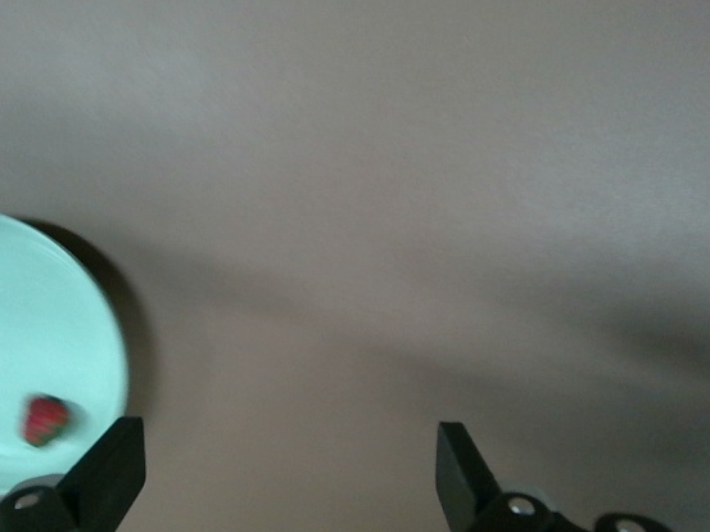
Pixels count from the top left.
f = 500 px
To drag the red strawberry located at 49,415 across to the mint-green plate located at 12,323, does it go up or down in the image?
up
In terms of horizontal position, is the red strawberry located at 49,415 to the right of the gripper?
Nope
From the camera's viewpoint, is the gripper to the left of the mint-green plate located at 12,323?
Nope
do the fingertips overshoot the mint-green plate located at 12,323 when the gripper goes 97 millimetres forward?
Nope
Does forward motion of 100 millimetres put the gripper's fingertips on the far side of the point level with the red strawberry located at 49,415?
Nope
